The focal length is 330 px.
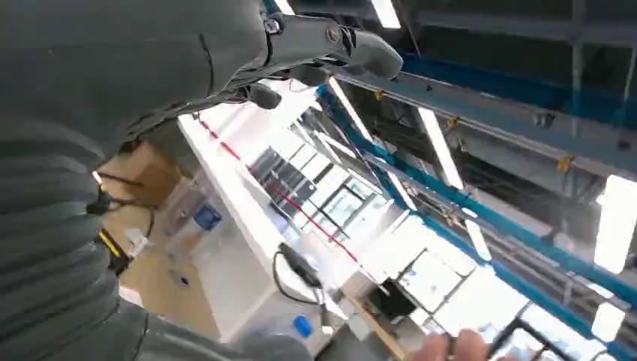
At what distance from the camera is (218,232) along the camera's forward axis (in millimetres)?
926

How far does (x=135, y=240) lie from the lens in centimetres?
84.7

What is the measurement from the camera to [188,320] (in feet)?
2.412
